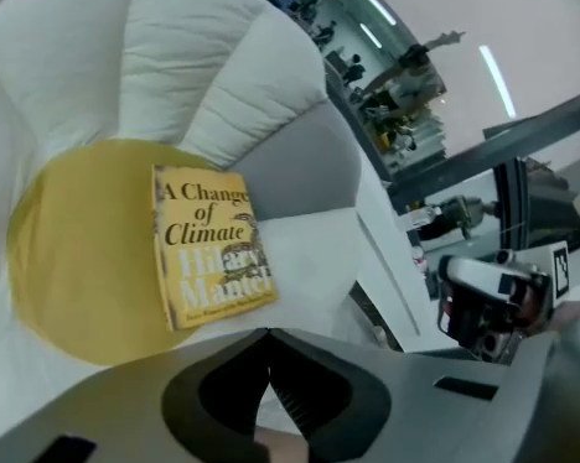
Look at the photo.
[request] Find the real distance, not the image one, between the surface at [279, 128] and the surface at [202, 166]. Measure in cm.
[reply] about 17.8 cm
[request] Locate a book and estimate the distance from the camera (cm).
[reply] [207, 248], 23.3 cm
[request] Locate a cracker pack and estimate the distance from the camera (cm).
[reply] I don't see any cracker pack in this image.
